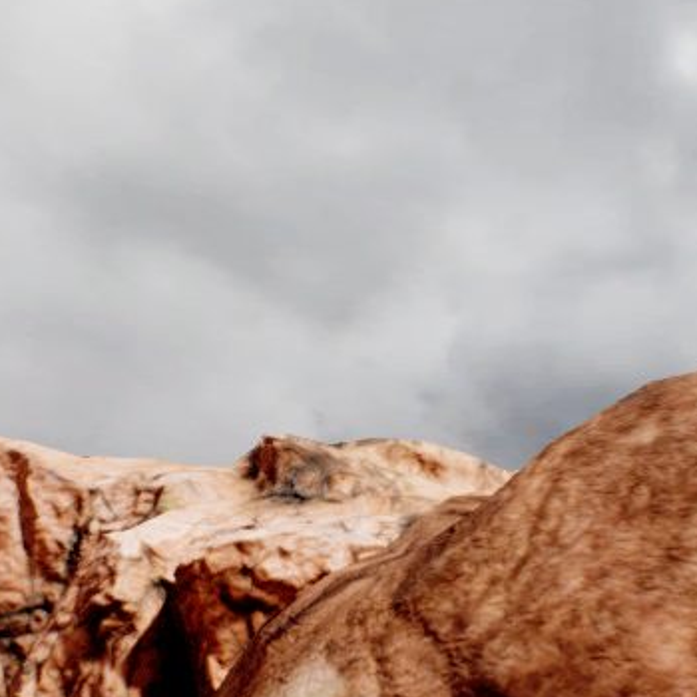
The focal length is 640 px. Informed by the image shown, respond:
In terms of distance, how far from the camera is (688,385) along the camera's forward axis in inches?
189

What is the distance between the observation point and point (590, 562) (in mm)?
3347

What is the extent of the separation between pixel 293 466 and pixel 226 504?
463cm

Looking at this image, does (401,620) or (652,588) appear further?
(401,620)

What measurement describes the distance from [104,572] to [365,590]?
89.2 feet

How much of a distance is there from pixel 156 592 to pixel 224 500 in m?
10.0

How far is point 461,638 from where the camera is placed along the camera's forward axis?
3.31m

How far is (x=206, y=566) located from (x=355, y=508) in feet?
36.9

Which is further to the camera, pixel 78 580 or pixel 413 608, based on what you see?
pixel 78 580

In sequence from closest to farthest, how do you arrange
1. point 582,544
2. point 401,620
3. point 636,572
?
point 636,572 < point 582,544 < point 401,620

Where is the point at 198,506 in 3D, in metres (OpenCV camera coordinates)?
(-8.51, 9.20, 35.25)

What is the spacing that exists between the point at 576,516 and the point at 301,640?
2234mm

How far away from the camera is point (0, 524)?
36.7 metres

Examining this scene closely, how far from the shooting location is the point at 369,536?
25071mm

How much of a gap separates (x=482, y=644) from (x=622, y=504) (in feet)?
4.11

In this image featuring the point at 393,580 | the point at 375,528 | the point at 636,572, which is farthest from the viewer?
the point at 375,528

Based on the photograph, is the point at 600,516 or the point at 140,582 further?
the point at 140,582

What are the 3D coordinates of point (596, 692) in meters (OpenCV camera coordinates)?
(1.10, 1.53, 2.59)

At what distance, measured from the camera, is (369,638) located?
378cm

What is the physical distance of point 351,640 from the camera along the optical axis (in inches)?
154

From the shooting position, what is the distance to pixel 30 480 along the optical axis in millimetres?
37189

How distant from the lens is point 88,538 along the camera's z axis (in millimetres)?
34665

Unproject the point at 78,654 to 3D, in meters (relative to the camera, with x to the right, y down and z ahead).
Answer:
(-11.58, 13.20, 25.70)
